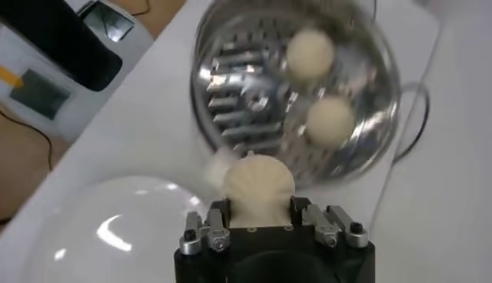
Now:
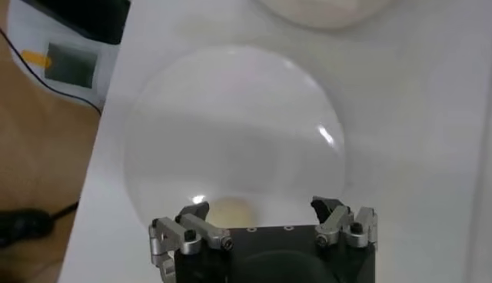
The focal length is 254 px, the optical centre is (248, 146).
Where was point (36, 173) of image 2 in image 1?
out of view
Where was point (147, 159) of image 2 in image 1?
[51, 250]
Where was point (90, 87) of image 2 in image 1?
[51, 118]
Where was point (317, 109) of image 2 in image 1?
hidden
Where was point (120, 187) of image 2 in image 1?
[13, 269]
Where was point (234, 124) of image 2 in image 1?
[141, 238]
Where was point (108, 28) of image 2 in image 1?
[94, 75]
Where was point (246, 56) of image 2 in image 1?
[170, 188]
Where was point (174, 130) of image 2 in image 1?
[88, 230]
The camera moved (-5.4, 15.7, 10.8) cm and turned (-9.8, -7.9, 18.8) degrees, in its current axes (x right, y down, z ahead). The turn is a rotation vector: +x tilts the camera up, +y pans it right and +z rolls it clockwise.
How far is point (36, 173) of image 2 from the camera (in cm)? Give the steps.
In image 1: out of view, so can't triangulate
Depth: about 102.8 cm
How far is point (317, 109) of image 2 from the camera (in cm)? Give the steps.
In image 1: hidden, so can't triangulate
Depth: about 37.5 cm
